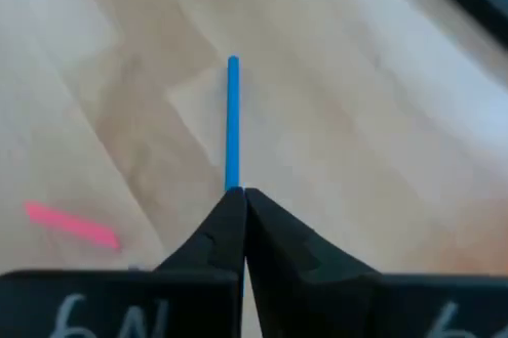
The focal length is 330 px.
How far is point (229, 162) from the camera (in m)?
0.198
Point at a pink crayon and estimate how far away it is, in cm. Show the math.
Location: (44, 215)
Edges: (24, 208), (118, 241)
Size in pixels = √((118 − 24)² + (241 − 208)²) = 100 px
True size ≈ 5.4 cm
Distance from the camera = focal length × true size ÷ size in pixels = 330 × 5.4 ÷ 100 = 17.8 cm
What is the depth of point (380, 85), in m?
0.232
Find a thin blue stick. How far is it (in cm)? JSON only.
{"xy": [232, 170], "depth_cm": 19.7}
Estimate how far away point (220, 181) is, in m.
0.195
